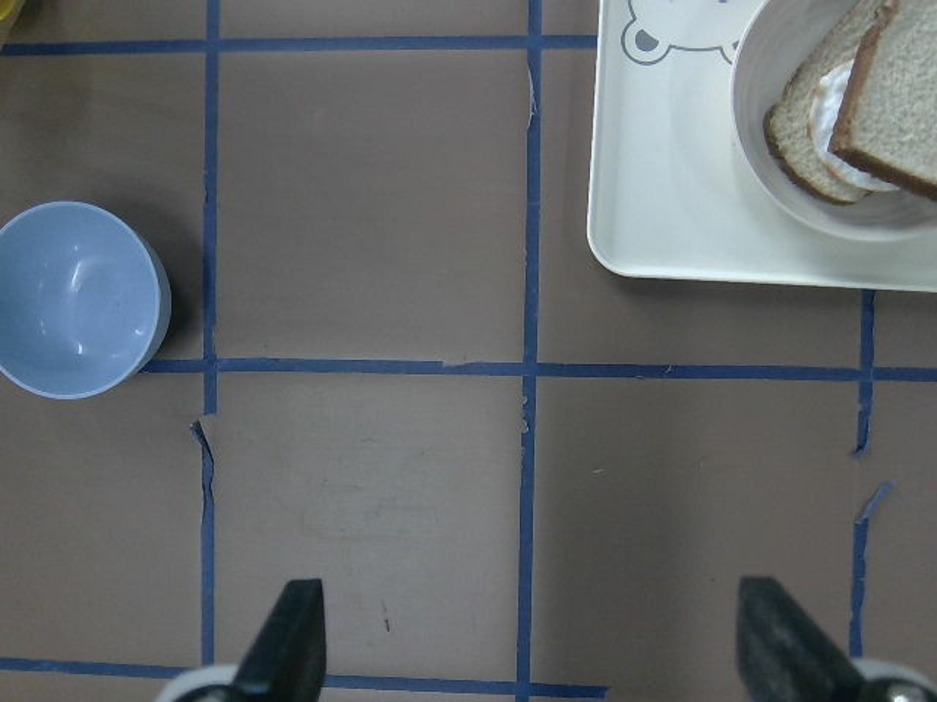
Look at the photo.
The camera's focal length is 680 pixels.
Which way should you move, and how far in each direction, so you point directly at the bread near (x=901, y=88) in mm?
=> Right: 262 millimetres, up: 196 millimetres.
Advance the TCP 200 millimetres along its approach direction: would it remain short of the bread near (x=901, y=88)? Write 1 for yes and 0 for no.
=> 1
